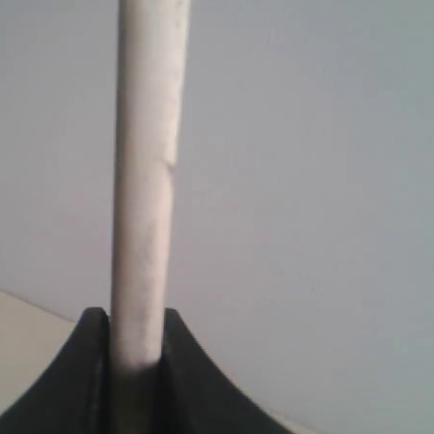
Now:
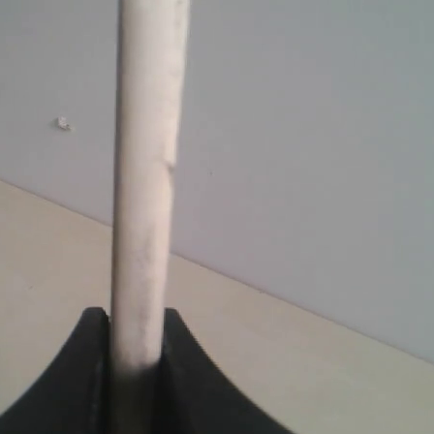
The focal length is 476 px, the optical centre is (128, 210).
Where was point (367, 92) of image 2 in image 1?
[232, 186]
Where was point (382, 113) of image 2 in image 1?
[245, 205]
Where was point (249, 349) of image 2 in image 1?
hidden
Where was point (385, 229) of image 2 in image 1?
[253, 305]
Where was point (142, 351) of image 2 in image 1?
moved
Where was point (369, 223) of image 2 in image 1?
[240, 299]
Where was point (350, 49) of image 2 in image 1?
[217, 149]
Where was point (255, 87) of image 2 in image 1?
hidden
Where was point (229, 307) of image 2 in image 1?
hidden
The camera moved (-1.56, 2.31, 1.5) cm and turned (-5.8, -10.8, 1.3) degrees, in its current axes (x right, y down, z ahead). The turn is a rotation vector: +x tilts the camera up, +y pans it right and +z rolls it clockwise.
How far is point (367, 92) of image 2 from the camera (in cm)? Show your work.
Same point in image 1: (232, 186)
Lens distortion: small
Without the rotation = (232, 186) rotated by (5.8, 10.8, -1.3) degrees = (332, 130)
Disparity in y = 130 - 92 = 38 px
Pixels from centre = 130 - 210 = -80 px
Depth = (focal length · move down - pixels from centre · move ahead) / disparity = (476 · 2.31 - (-80) · 1.5) / 38 = (1099.56 - (-120)) / 38 = 1219.56 / 38 = 32.1 cm
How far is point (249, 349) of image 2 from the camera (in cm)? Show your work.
Same point in image 1: hidden, so can't triangulate
Estimated depth ≈ 45.6 cm
